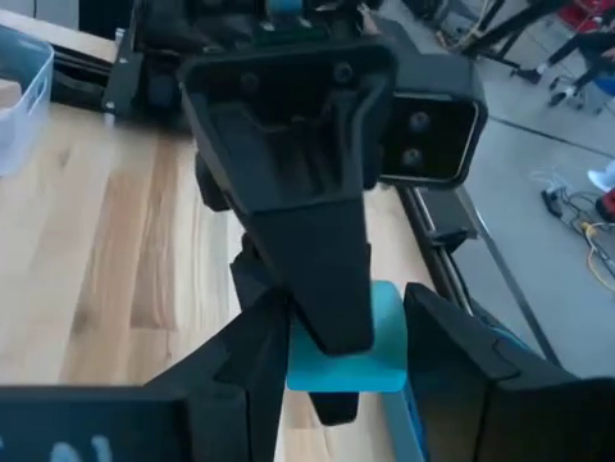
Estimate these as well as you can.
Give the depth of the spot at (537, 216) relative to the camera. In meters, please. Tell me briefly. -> The scene depth at the spot at (537, 216) is 2.9 metres.
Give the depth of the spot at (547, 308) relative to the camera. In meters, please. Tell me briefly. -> The scene depth at the spot at (547, 308) is 2.2 metres.
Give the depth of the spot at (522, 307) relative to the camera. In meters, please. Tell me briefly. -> The scene depth at the spot at (522, 307) is 2.1 metres.
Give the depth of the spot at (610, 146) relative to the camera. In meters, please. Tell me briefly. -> The scene depth at the spot at (610, 146) is 4.3 metres.
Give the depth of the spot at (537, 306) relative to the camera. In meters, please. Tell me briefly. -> The scene depth at the spot at (537, 306) is 2.2 metres.
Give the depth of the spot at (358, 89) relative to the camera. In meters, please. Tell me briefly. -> The scene depth at the spot at (358, 89) is 0.1 metres.
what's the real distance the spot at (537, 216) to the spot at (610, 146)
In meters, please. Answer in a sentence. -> The estimated distance from the spot at (610, 146) to the spot at (537, 216) is 2.2 metres.
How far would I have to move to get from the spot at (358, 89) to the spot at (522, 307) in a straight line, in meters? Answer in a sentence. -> Taking depth into account, the spot at (358, 89) and the spot at (522, 307) are 2.3 metres apart.
